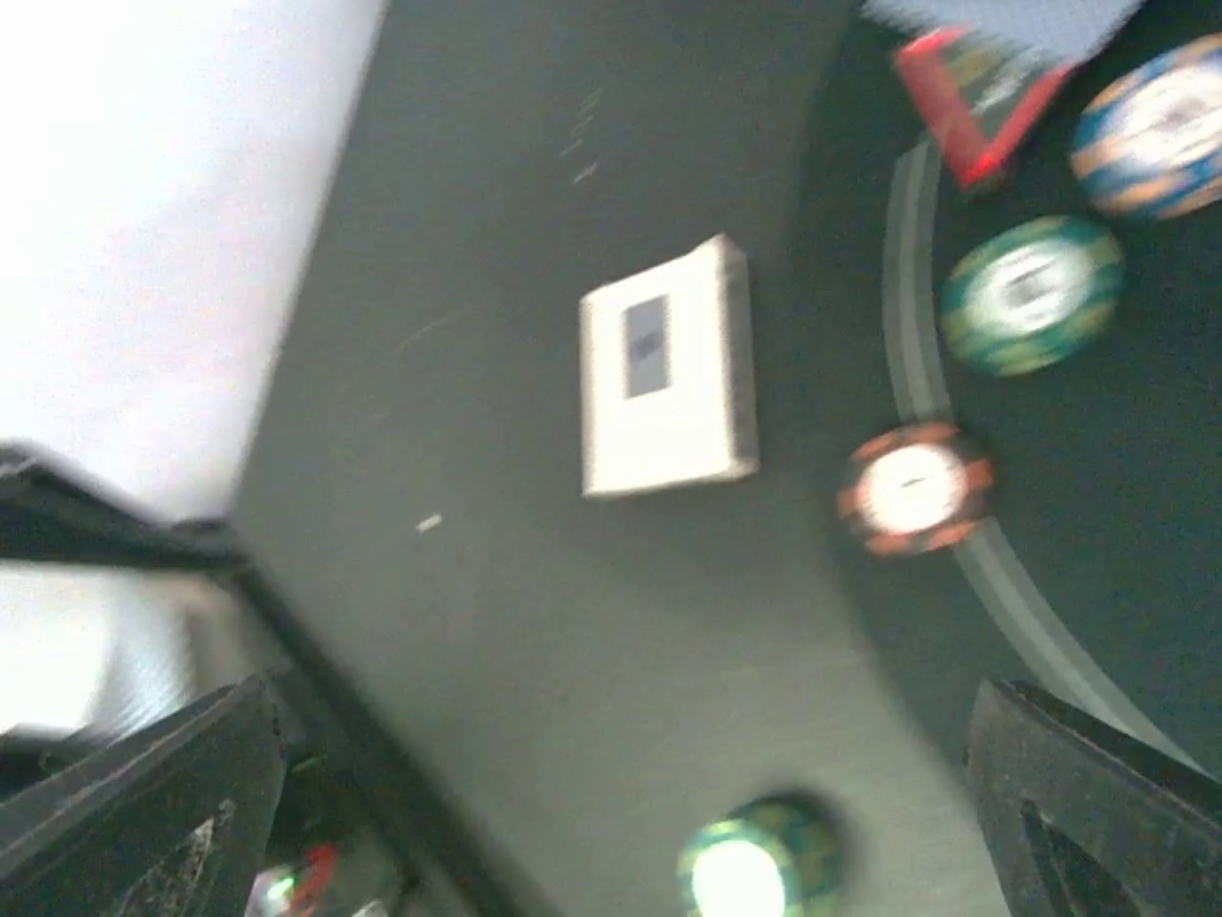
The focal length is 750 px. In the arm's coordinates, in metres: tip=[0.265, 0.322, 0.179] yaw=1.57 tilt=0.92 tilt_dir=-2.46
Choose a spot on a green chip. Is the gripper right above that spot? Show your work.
Green chip: pixel (1033, 295)
Spot straight below the gripper: (986, 663)
Gap right in the picture: about 0.027 m
Gap up in the picture: about 0.104 m
Picture right, in the arm's axes = (cos(yaw), sin(yaw)) = (cos(1.57), sin(1.57)) = (0.001, 1.000)
Picture up, in the arm's axes = (-sin(yaw), cos(yaw)) = (-1.000, 0.001)
Move = gap right * picture right + gap up * picture up = 0.027 * (0.001, 1.000) + 0.104 * (-1.000, 0.001) = (-0.104, 0.027) m
Target = tip + move = (0.265, 0.322) + (-0.104, 0.027) = (0.161, 0.349) m
Distance to move = sqrt((-0.104)^2 + 0.027^2) = 0.107 m
Lined up (within 0.02 m)? 0.107 >= 0.02, so no
